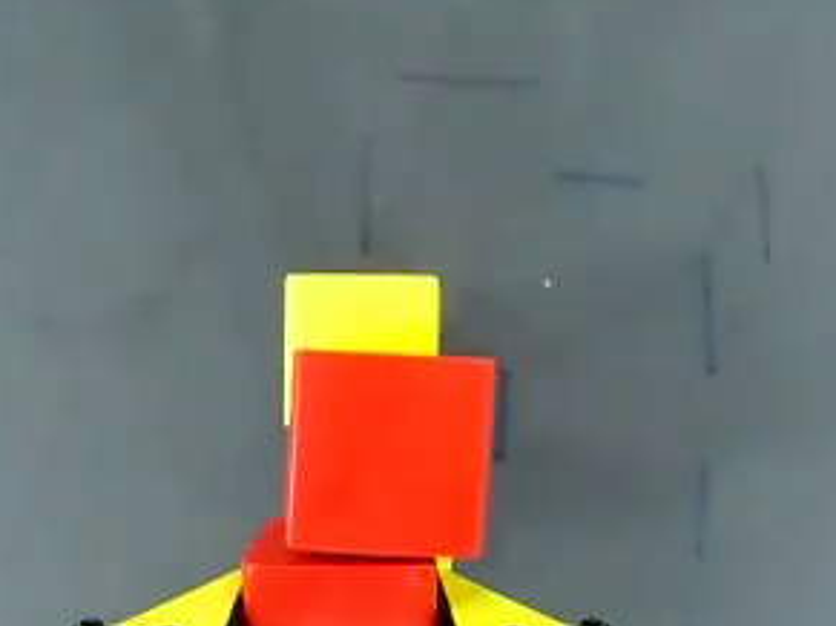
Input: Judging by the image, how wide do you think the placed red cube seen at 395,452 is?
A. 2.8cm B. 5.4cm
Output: A
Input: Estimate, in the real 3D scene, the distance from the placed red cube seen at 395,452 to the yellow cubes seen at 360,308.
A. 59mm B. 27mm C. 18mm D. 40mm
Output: D
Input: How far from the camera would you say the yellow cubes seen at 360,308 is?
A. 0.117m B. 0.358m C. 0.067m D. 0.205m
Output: A
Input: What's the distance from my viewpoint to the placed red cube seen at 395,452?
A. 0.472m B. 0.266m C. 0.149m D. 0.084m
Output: D
